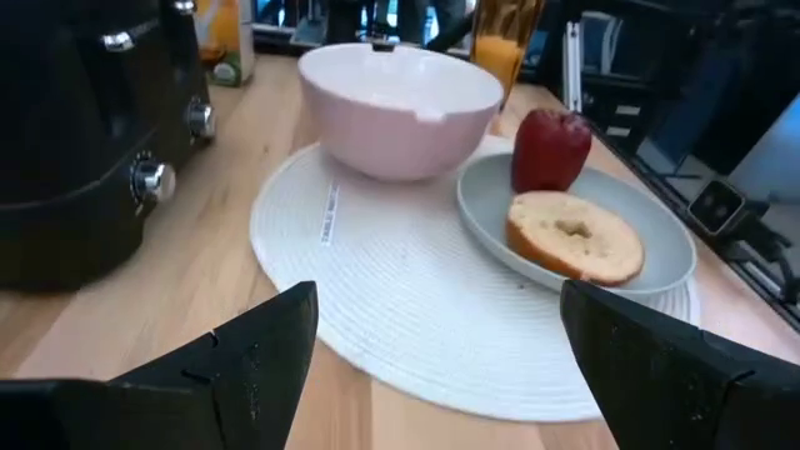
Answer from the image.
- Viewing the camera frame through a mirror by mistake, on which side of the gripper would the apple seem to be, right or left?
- Left.
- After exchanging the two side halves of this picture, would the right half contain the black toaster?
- Yes.
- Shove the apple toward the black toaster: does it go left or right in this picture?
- Left.
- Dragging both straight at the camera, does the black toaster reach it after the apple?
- No.
